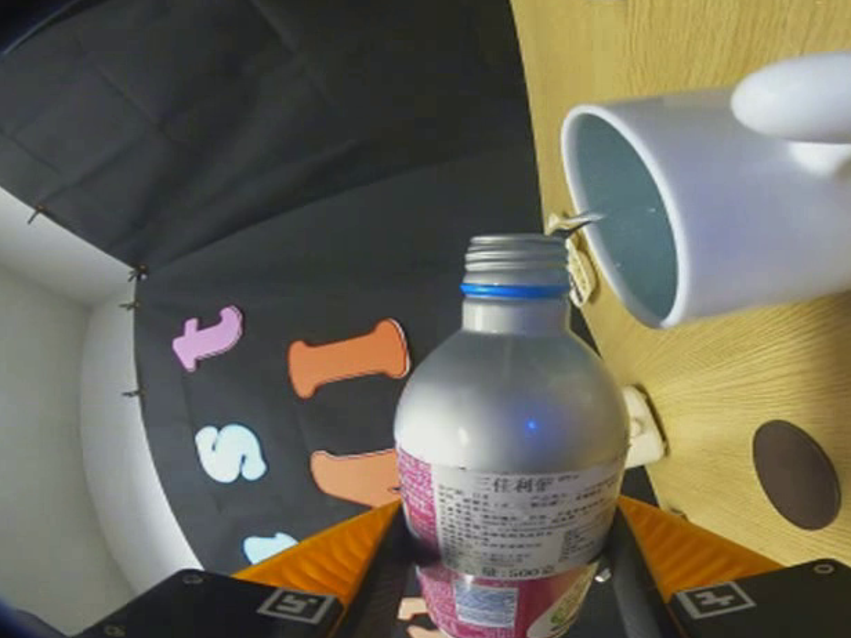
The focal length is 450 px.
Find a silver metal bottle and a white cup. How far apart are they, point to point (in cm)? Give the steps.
Silver metal bottle: at (509, 414), depth ~ 9.8 cm
White cup: at (772, 187), depth ~ 8.1 cm
Gap in the image plane ~ 8.3 cm
Depth gap = 9.8 - 8.1 = 1.7 cm
Straight-line distance = sqrt(gap in the image plane**2 + depth gap**2) = sqrt(8.3**2 + 1.7**2) = 8.5 cm
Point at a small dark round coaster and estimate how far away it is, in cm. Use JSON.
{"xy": [796, 477], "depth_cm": 21.7}
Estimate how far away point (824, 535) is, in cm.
18.9
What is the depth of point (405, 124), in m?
0.762
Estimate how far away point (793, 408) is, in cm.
20.7
